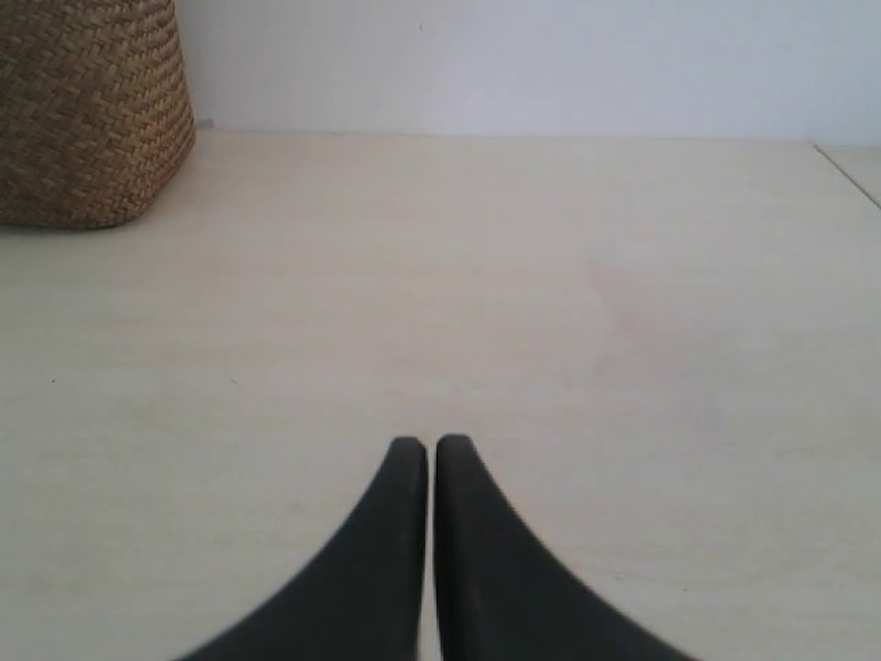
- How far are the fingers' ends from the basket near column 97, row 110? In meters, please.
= 0.407
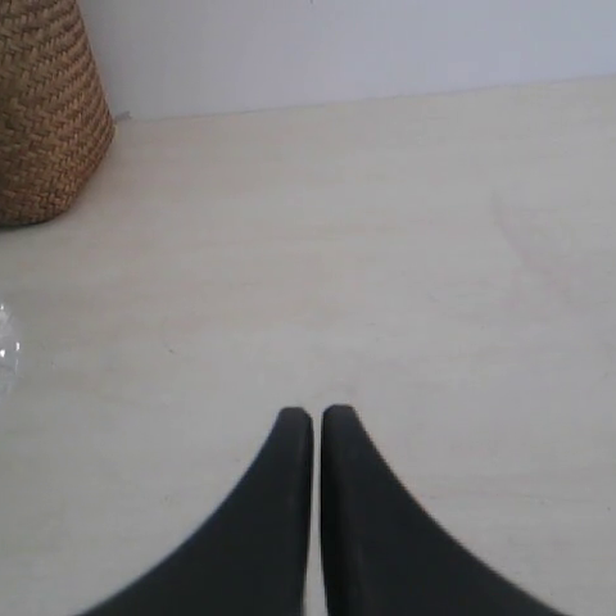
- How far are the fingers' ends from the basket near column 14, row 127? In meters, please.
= 0.405
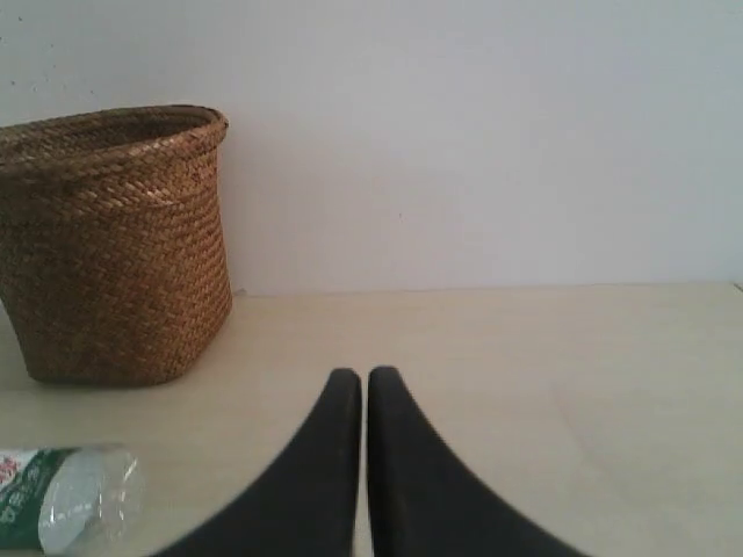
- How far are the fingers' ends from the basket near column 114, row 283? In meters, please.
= 0.404
